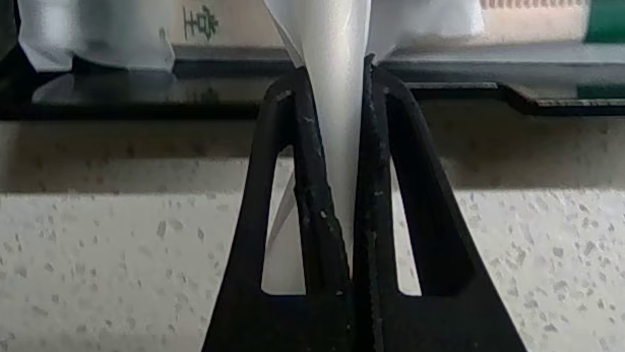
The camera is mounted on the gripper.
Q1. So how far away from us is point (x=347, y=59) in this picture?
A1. Approx. 121 millimeters.

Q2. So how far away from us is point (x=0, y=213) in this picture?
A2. Approx. 207 millimeters.

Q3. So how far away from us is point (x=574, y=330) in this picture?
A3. Approx. 235 millimeters.

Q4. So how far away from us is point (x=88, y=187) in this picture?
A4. Approx. 206 millimeters.

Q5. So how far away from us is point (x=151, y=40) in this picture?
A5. Approx. 165 millimeters.

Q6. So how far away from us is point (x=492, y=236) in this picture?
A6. Approx. 220 millimeters.

